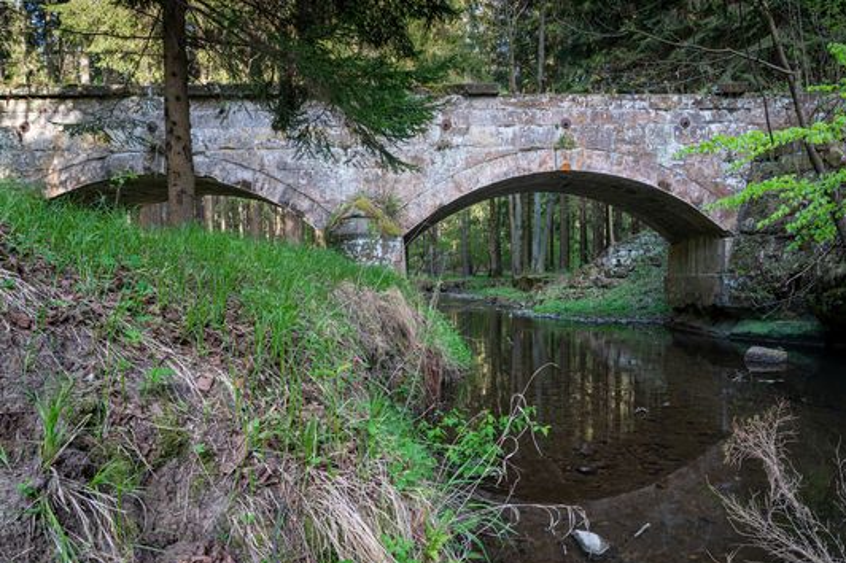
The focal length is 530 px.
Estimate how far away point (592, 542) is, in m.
2.31
